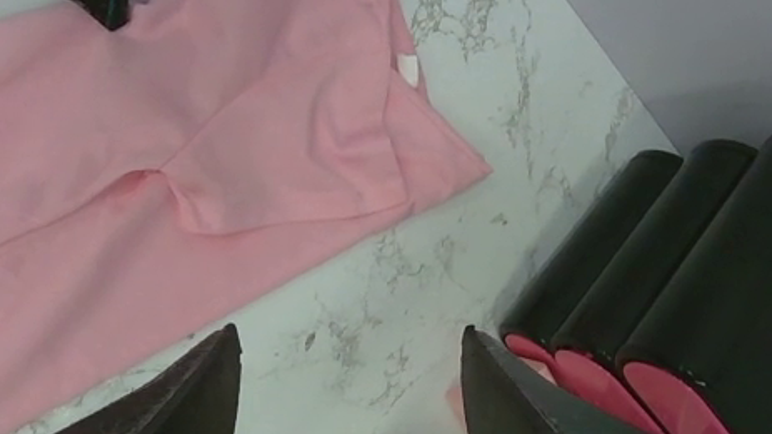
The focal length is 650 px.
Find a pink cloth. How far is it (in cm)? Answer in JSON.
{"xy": [62, 194], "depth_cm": 37.5}
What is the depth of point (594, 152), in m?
0.541
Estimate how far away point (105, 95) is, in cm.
38.4
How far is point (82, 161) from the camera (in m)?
0.379
